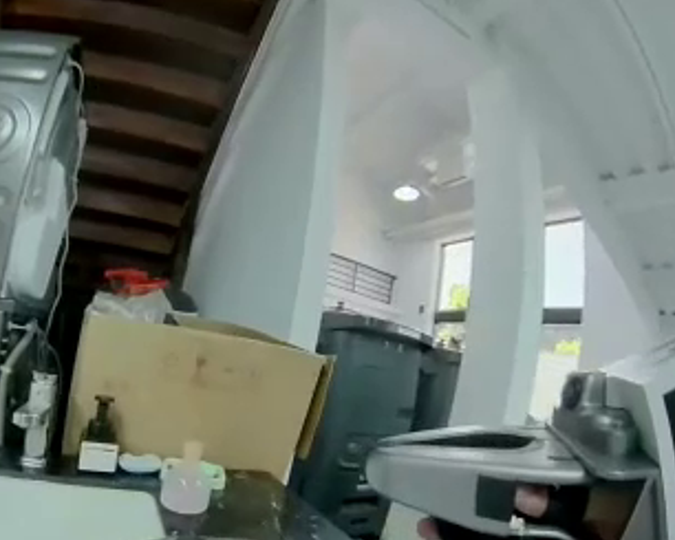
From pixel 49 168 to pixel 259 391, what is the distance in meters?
0.91

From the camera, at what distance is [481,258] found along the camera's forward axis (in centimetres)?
156.3

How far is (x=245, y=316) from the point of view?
4.169 feet

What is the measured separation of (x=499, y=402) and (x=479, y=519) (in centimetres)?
132.3

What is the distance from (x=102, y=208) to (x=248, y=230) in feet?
3.69

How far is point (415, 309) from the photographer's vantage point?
590.7cm

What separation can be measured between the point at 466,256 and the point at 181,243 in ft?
16.24

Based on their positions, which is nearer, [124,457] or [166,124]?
[124,457]

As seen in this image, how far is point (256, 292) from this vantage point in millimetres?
1249

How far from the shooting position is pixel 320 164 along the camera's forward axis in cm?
114.2

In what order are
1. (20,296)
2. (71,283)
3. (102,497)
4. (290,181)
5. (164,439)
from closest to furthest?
(102,497)
(164,439)
(20,296)
(290,181)
(71,283)

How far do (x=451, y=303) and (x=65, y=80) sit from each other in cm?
588.6

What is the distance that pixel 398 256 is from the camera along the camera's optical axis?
5.97m

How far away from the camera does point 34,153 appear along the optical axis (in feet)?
2.20

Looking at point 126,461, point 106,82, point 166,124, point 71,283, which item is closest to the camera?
point 126,461

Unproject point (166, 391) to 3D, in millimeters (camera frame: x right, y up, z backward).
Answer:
(-308, -218, -533)

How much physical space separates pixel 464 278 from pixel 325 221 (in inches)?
208.33

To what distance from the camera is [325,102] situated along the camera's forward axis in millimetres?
1211

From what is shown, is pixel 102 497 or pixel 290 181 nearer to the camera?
pixel 102 497

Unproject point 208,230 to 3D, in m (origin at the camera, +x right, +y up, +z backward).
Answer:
(-0.828, 0.296, -2.175)

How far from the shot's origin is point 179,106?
171.2cm

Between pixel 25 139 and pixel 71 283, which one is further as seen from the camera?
pixel 71 283

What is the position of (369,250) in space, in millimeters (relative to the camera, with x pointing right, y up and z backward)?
(497, 310, -5617)
